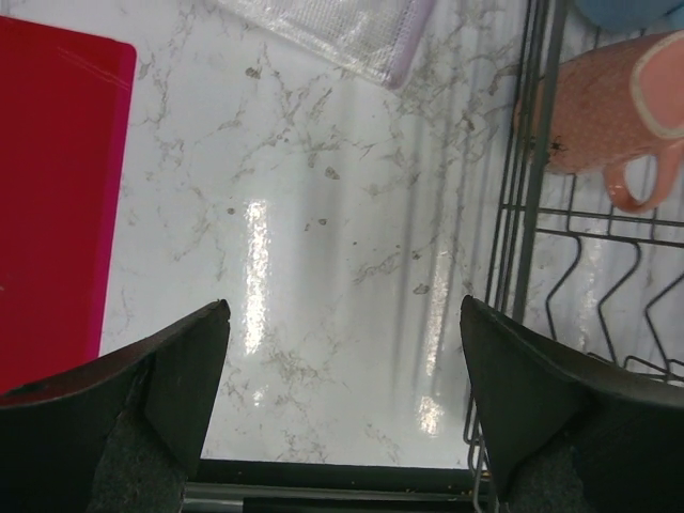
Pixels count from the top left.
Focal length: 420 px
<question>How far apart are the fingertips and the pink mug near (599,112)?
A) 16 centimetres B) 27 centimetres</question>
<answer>A</answer>
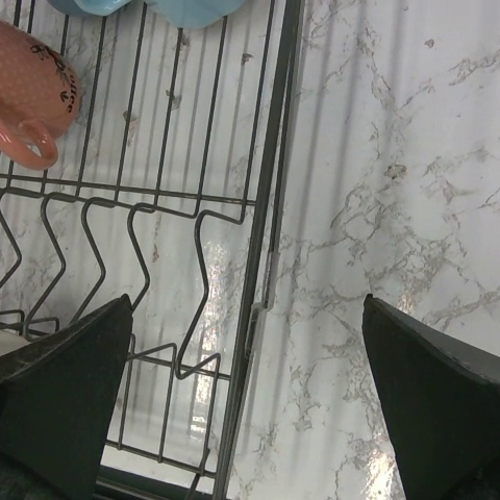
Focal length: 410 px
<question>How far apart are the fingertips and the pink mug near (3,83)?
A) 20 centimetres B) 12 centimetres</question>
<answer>A</answer>
